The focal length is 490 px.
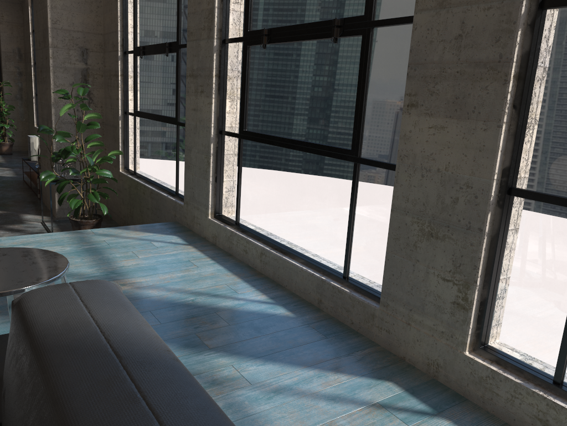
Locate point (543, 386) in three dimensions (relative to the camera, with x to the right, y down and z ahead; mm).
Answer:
(894, 595, 1689)

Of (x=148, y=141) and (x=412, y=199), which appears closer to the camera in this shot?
(x=412, y=199)

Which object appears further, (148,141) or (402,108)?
(148,141)

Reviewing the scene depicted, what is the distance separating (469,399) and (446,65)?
1.28m

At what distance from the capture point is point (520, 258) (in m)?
1.75

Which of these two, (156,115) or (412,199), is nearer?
(412,199)

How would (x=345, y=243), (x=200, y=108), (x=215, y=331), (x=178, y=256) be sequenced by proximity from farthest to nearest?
(x=200, y=108)
(x=178, y=256)
(x=345, y=243)
(x=215, y=331)

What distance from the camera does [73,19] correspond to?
5.39 m

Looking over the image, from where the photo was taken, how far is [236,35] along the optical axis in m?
3.27

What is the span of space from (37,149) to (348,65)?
6429mm

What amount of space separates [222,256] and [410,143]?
1.73 metres

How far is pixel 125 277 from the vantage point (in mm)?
2882

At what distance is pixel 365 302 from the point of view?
7.65 ft

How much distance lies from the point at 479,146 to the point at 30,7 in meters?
10.5

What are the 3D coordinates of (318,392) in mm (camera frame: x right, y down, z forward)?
(134, 683, 1872)

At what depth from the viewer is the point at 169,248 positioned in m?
3.45

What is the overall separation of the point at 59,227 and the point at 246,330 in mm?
3810

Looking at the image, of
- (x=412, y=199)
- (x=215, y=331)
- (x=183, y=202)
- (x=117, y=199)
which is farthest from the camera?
(x=117, y=199)

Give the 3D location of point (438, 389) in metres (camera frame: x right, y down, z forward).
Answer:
(0.61, 0.70, 1.94)

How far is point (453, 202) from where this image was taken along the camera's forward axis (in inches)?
74.1

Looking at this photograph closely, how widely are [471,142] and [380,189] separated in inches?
22.5

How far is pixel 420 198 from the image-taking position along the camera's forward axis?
201cm

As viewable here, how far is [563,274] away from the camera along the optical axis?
5.35 feet
